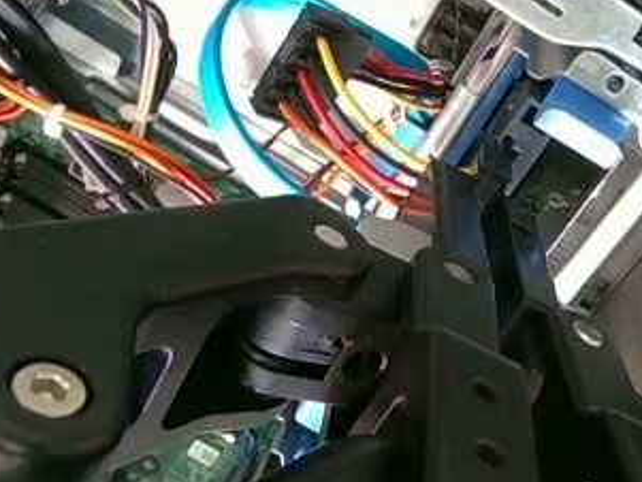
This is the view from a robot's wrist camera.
Question: Need to know how much deeper the spot at x=218, y=88 is than the spot at x=498, y=459. Measure in centimeters.
Answer: 8.7 centimeters

Question: does the camera sit more than 4 centimeters from the spot at x=295, y=468
Answer yes or no.
Answer: Yes

Question: How far away does the spot at x=274, y=263 sit from the point where this was shot (centimeters)?
Answer: 10.4 centimeters

Question: Along the viewing direction, how far away is the spot at x=630, y=438 (centimeters)?
Answer: 9.3 centimeters

Question: Depth to the spot at x=374, y=440, please. Measure in centimeters.
Answer: 8.8 centimeters

Question: Guess how far the spot at x=156, y=227 is from the lens. Measure in centimeters.
Answer: 9.9 centimeters

Question: How far apart are the spot at x=218, y=88 and the spot at x=274, y=263 in real space, point to point (centimeters)?
Answer: 7.5 centimeters

